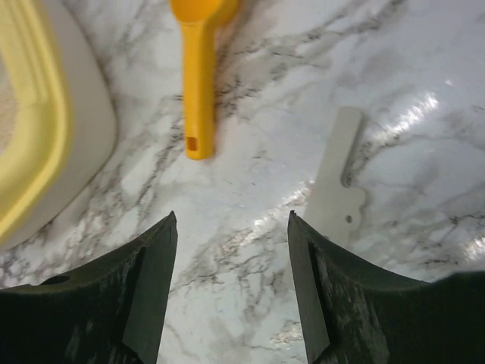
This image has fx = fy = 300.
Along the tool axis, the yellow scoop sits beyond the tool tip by 17.0 cm.
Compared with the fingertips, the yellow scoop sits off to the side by 2.8 cm to the left.
